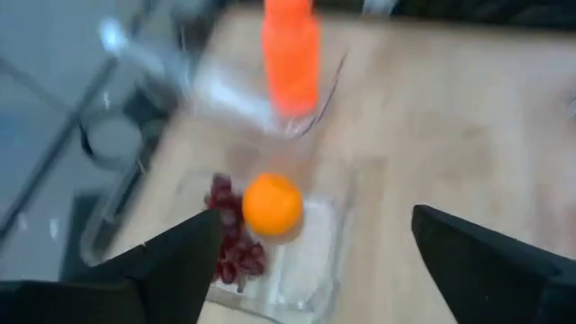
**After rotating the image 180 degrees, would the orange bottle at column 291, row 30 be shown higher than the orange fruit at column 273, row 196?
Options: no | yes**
no

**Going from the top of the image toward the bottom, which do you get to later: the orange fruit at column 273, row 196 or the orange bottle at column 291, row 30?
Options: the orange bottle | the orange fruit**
the orange fruit

